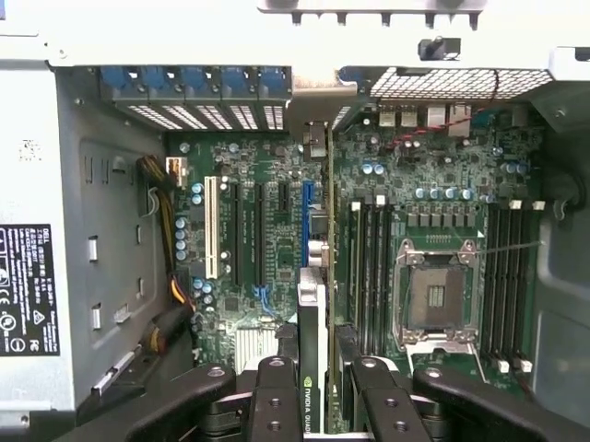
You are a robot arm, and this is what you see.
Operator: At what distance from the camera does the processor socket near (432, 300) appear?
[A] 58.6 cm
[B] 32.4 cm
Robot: [B]
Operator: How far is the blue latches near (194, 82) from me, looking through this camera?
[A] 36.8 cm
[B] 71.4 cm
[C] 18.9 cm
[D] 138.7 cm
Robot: [C]
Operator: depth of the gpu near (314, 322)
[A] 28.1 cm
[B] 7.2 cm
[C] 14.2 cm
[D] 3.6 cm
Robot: [C]
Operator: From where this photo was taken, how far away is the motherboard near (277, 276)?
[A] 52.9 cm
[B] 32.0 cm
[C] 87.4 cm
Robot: [B]
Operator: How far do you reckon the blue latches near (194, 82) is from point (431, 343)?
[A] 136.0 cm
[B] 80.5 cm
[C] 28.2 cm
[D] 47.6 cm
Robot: [C]
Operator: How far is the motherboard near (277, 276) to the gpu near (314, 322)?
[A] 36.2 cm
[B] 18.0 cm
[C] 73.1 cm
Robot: [B]
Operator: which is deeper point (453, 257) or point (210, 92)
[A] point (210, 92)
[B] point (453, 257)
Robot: [B]
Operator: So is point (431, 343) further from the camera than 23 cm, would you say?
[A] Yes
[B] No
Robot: [A]
